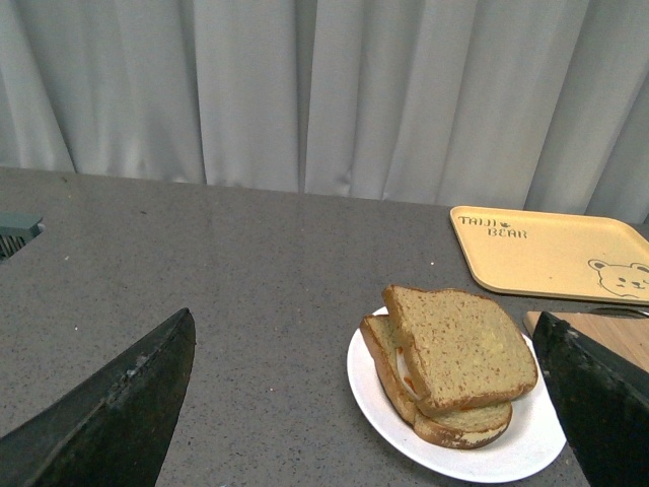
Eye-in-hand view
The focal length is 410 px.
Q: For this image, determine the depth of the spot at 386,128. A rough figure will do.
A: 68 centimetres
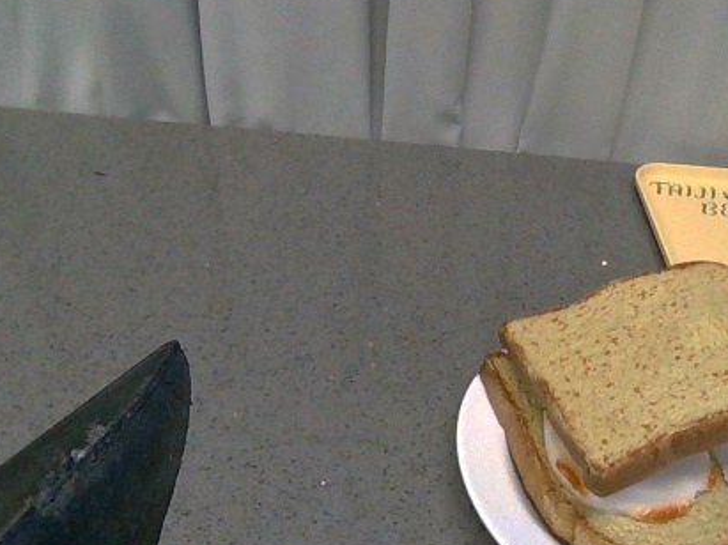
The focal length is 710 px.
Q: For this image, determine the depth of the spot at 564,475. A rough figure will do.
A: 34 centimetres
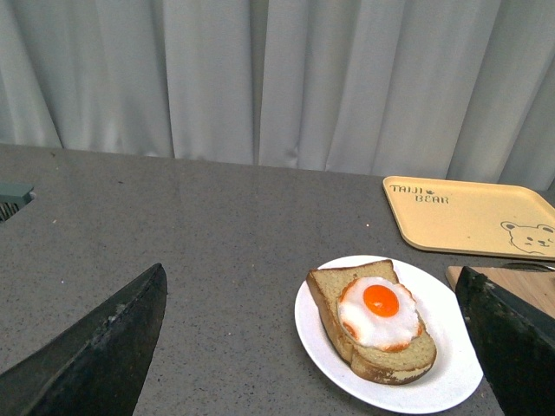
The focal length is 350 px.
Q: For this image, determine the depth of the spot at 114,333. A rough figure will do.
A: 7 centimetres
